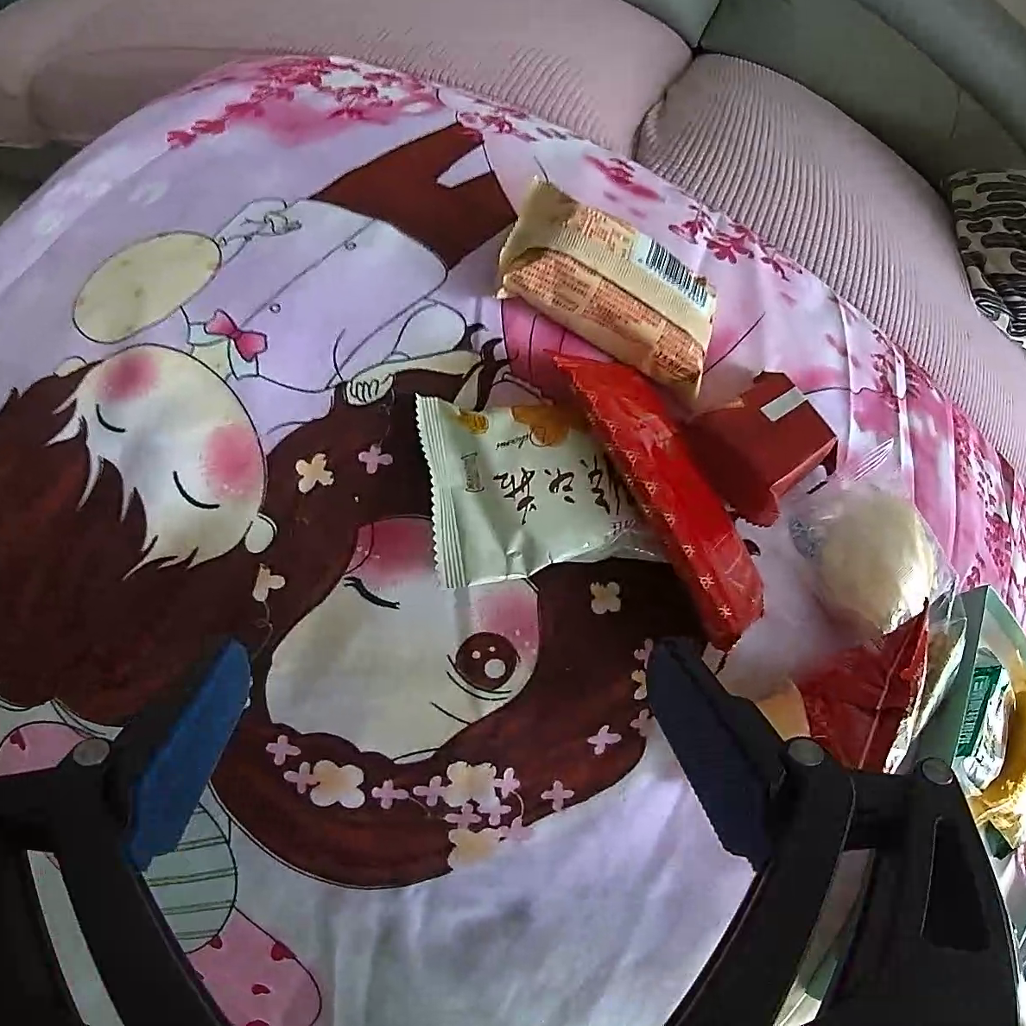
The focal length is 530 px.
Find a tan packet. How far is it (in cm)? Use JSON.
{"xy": [610, 283], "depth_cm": 18.4}
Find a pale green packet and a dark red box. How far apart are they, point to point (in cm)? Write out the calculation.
Pale green packet: pixel (516, 491), depth ≈ 17.0 cm
Dark red box: pixel (766, 440), depth ≈ 18.1 cm
Gap across the image ≈ 10.6 cm
Depth gap = 18.1 - 17.0 = 1.1 cm
Straight-line distance = √(gap across the image² + depth gap²) = √(10.6² + 1.1²) = 10.7 cm
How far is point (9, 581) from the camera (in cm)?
14.4
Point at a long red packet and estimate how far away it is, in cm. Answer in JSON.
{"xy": [663, 498], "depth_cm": 16.0}
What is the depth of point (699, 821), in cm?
15.3
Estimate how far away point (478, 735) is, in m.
0.158
